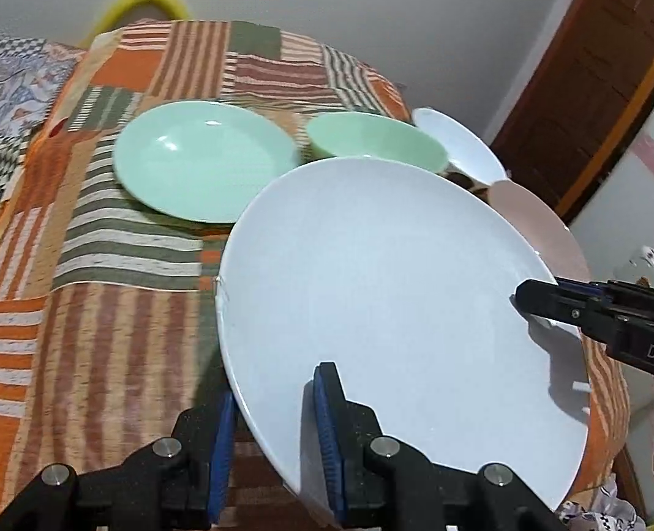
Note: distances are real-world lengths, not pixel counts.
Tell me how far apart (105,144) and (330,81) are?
47.9 centimetres

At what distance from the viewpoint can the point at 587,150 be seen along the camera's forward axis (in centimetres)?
166.0

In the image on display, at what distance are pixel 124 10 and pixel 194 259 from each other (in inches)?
53.49

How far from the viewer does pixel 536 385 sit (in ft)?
0.53

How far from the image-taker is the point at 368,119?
41.1 centimetres

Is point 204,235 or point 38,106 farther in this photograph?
point 38,106

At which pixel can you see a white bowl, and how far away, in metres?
[459, 144], 0.493 metres

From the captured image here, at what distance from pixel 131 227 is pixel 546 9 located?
2.56 m

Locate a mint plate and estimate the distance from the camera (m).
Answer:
[202, 159], 0.345 m

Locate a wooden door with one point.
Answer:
(603, 66)

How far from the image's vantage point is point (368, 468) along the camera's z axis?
7.5cm

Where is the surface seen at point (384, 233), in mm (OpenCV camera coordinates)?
(27, -15, 178)

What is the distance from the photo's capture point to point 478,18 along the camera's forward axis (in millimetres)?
1582

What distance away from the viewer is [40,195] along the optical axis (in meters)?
0.30

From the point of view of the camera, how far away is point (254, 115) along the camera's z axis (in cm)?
39.3

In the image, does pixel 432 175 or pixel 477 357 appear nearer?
pixel 477 357

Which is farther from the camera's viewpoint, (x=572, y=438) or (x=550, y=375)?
(x=550, y=375)

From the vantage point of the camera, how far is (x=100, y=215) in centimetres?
26.5

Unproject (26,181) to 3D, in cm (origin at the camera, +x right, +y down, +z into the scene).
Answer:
(-33.0, -9.9, 31.2)

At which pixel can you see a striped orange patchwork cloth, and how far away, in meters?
[64, 312], 0.209 meters

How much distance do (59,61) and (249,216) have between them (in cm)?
77.8

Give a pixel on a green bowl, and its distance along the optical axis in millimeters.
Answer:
(373,141), 414 millimeters

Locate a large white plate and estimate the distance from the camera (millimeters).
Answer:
(389, 305), 160 millimeters
